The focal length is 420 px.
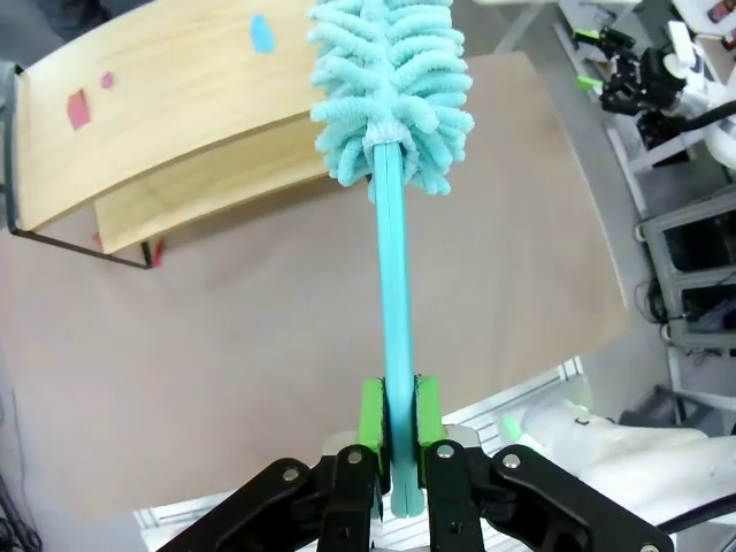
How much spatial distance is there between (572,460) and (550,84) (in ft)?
5.956

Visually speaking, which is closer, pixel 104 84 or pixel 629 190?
pixel 104 84

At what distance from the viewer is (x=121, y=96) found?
31.3cm

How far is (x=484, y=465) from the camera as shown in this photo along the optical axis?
0.102 meters

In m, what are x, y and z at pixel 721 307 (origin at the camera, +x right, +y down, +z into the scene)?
(1.705, 0.121, 1.540)

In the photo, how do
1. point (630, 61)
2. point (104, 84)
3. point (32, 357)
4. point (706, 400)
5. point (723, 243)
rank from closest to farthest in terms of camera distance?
point (104, 84) < point (630, 61) < point (32, 357) < point (706, 400) < point (723, 243)

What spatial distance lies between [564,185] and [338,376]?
0.541m

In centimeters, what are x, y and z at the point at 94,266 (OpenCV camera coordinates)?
(-49.0, -3.0, 61.9)

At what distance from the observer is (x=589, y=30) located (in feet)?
5.629

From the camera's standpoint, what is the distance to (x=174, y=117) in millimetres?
318

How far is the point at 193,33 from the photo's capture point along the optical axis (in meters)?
0.323

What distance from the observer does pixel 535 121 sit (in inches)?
28.73

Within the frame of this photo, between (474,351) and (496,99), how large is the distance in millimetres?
471

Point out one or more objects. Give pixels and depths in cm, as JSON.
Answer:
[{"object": "teal duster", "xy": [391, 81], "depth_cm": 13.0}]

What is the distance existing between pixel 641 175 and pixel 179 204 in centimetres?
208.2

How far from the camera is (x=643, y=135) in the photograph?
1694 mm

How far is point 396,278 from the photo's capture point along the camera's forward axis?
0.135 m

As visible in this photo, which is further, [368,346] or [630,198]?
[630,198]
